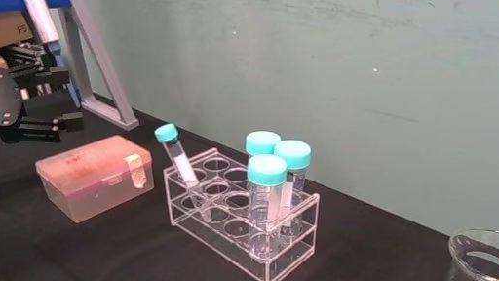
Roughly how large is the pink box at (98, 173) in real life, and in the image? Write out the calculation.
Physical span ≈ 13.2 cm
Edge pixels: (48, 196), (148, 152)
Span in the image = √((148 − 48)² + (196 − 152)²) = 109 px
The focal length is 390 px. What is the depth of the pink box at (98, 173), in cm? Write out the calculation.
Distance = focal length × physical span / span in the image = 390 × 13.2 / 109 = 47.2 cm
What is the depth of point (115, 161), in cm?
47.4
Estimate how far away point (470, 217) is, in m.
0.795
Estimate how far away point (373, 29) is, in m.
0.752
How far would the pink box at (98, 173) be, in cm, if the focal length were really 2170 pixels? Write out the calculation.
Distance = focal length × physical span / span in the image = 2170 × 13.2 / 109 = 262.8 cm
